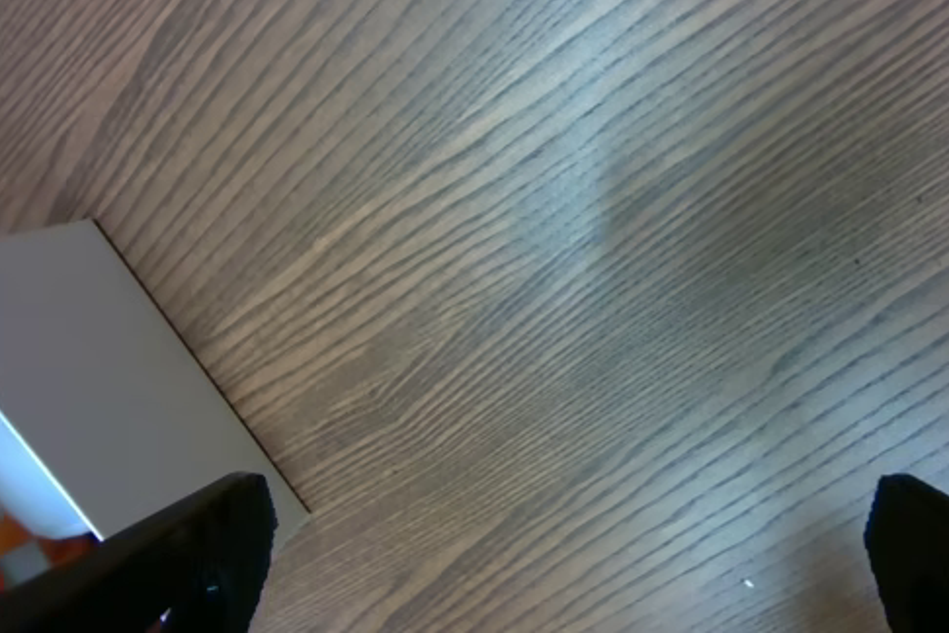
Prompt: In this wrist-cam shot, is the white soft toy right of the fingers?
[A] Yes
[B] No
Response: [B] No

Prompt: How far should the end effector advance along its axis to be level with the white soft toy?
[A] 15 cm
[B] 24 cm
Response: [A] 15 cm

